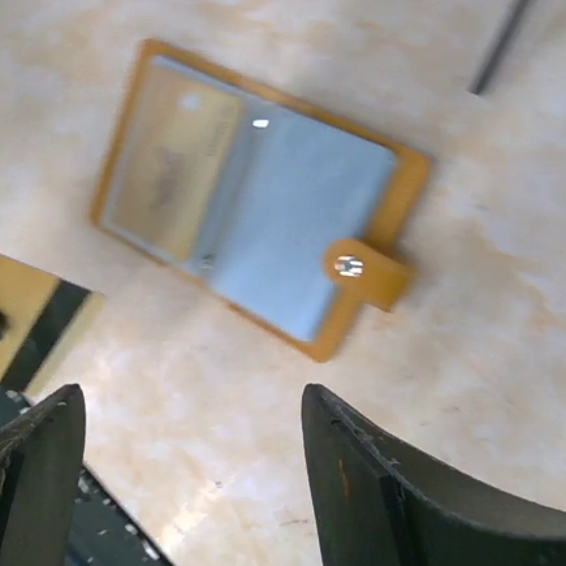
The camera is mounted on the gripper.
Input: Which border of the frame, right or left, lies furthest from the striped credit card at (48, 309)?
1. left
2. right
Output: 2
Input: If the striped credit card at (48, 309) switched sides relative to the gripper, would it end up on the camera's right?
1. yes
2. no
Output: 1
